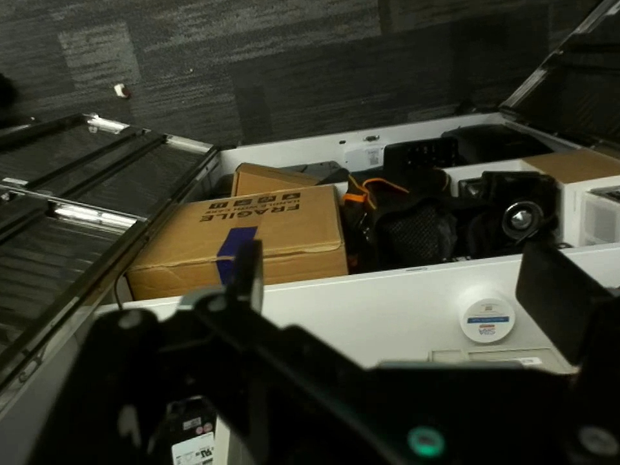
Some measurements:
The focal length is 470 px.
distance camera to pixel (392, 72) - 1.59 m
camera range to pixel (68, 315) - 0.57 m
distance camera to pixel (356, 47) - 1.57 m
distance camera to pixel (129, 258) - 0.71 m
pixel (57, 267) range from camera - 0.65 m
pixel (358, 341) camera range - 0.60 m
